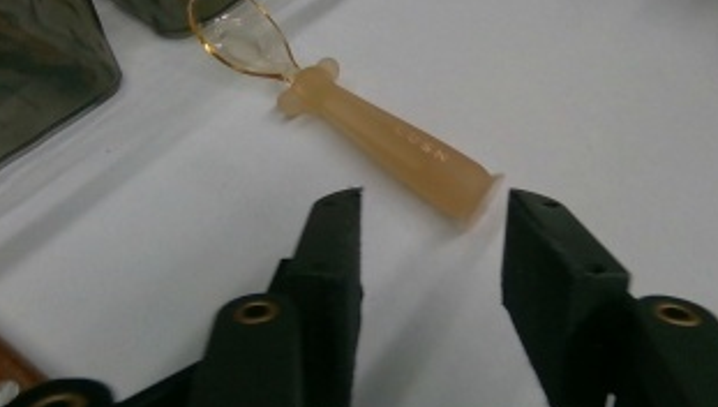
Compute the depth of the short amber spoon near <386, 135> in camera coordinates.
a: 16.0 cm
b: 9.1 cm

a

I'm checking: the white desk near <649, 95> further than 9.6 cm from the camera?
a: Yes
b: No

a

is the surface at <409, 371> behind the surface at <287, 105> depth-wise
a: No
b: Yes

a

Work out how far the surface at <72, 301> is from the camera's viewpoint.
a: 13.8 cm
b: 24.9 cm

a

